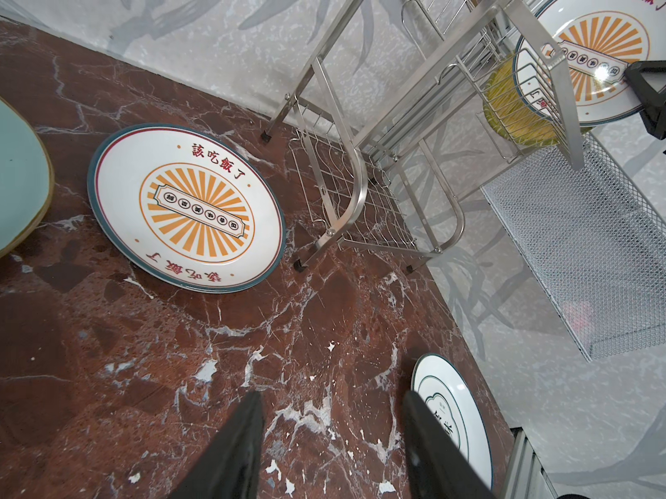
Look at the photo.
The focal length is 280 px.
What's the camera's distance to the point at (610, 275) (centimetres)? Estimated at 51 centimetres.
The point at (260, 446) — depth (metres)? 0.09 metres, roughly.
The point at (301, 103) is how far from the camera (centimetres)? Around 45 centimetres.
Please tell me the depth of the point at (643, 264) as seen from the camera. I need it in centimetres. Around 48 centimetres.
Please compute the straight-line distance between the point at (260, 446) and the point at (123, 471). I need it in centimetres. It comes to 17 centimetres.
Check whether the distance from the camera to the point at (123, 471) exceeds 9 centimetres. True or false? true
